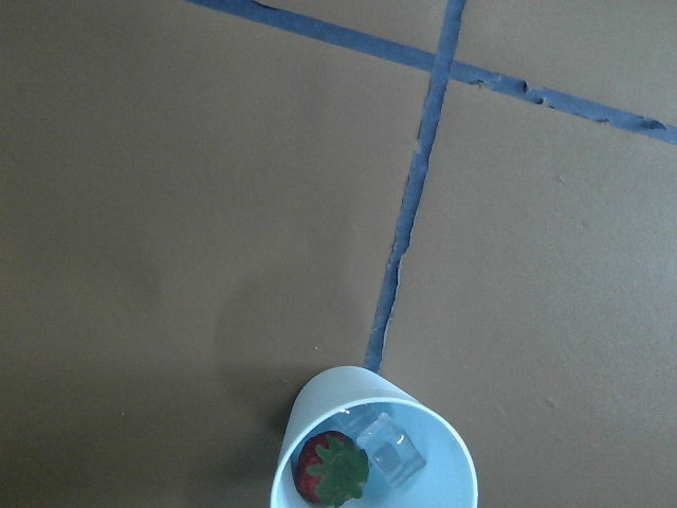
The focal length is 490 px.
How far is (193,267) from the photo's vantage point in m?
0.247

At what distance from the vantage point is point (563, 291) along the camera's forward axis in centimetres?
27.5

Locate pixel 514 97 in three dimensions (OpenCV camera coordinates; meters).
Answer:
(0.095, -0.086, 0.265)

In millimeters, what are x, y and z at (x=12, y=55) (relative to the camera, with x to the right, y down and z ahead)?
(-154, -95, 231)

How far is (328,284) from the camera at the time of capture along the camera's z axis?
0.256 meters

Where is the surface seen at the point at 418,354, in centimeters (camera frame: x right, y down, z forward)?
(4.3, 5.2, 26.5)

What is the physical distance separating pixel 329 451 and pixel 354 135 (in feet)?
0.511

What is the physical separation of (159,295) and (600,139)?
9.89 inches

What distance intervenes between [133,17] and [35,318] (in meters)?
0.153

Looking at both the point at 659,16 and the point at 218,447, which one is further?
the point at 659,16

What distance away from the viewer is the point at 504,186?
26.7 centimetres

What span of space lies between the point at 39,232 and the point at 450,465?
21.5 cm

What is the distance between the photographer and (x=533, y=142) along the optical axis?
0.879 feet

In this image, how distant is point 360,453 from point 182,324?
0.108 metres

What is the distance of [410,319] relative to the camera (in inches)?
10.37

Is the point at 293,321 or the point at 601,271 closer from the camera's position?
the point at 293,321

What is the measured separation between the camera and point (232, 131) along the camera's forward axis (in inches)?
9.69

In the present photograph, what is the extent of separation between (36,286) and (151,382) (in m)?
0.072

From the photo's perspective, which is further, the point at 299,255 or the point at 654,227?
the point at 654,227

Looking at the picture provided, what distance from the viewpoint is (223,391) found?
0.251m

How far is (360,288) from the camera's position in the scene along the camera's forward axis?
0.259 m
